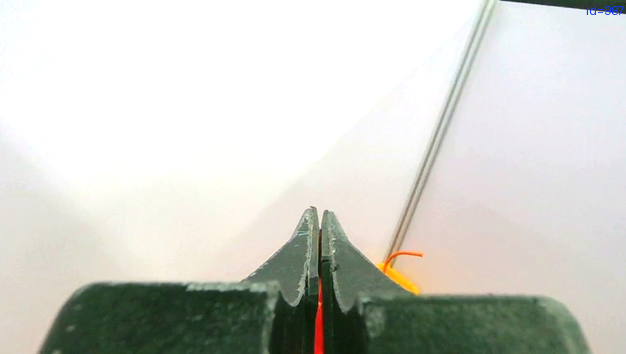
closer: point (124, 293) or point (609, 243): point (124, 293)
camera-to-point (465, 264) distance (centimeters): 101.6
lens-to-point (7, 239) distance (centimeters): 48.6
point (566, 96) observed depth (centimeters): 80.2
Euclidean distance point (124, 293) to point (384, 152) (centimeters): 92.4
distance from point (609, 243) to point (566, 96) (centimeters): 34.5
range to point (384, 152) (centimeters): 93.1
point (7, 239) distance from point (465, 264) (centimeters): 101.7
